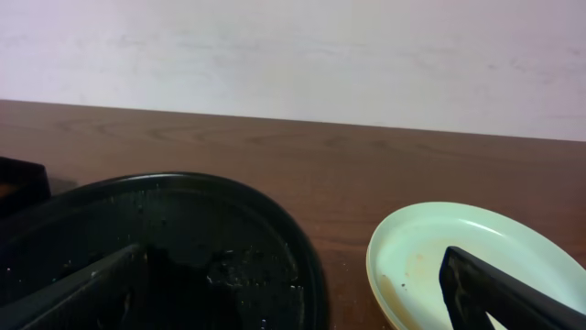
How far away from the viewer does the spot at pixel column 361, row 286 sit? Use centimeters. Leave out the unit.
28.5
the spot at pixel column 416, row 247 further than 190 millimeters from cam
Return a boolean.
True
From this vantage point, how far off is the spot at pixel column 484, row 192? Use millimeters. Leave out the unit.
426
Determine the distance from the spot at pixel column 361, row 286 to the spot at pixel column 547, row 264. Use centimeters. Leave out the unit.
17.9
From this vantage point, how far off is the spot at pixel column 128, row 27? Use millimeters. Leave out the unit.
549
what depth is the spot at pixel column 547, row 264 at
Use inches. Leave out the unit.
11.1
